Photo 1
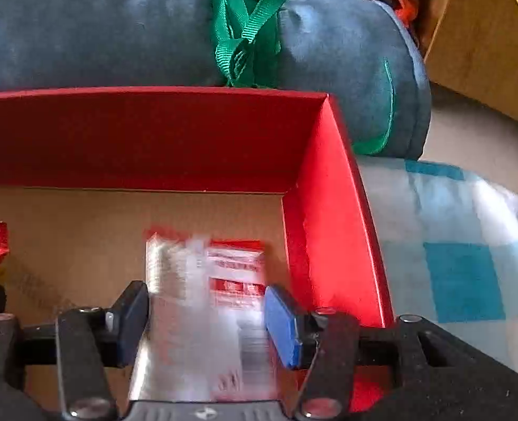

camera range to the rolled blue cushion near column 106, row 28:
21.7 centimetres
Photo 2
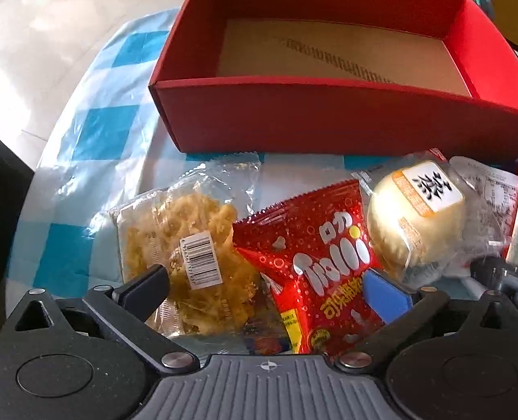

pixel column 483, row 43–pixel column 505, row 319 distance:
26.7 centimetres
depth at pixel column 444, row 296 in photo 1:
20.9 centimetres
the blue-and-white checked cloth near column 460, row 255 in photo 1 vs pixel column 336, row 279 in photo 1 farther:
the blue-and-white checked cloth near column 460, row 255 in photo 1
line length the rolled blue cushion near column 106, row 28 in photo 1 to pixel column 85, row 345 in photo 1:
21.0 centimetres
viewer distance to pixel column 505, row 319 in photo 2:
6.6 centimetres
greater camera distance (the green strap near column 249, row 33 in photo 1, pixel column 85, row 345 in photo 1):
the green strap near column 249, row 33 in photo 1
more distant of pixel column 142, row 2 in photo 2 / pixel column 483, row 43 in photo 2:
pixel column 142, row 2 in photo 2
